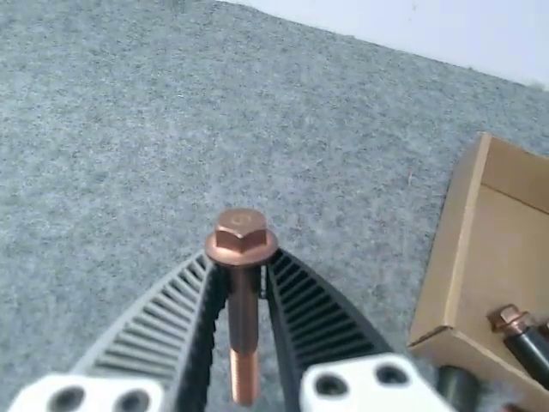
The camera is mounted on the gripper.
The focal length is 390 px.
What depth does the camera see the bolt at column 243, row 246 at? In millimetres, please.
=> That's 116 mm.
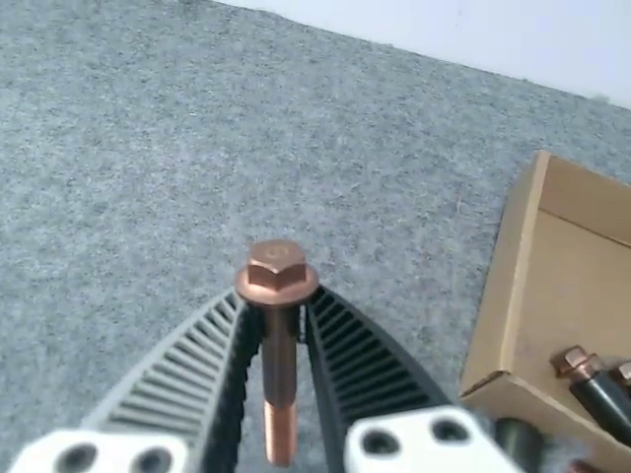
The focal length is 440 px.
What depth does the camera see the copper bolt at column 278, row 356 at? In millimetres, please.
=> That's 126 mm.
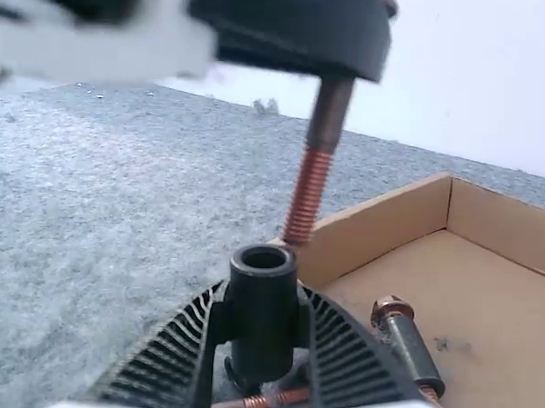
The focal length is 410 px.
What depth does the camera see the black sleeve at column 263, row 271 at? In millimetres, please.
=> That's 109 mm.
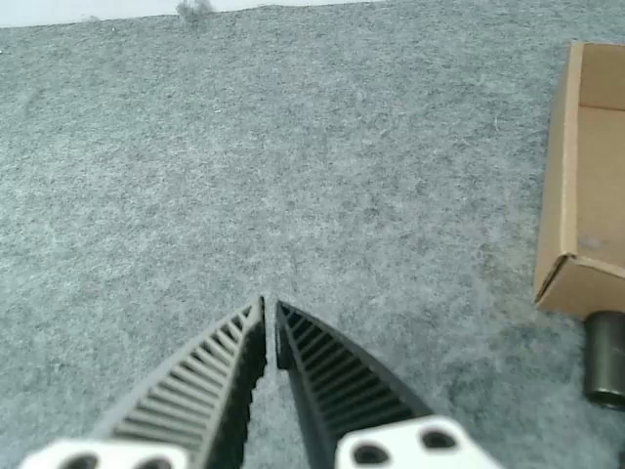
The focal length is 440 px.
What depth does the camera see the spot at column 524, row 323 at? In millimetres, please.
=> That's 194 mm.
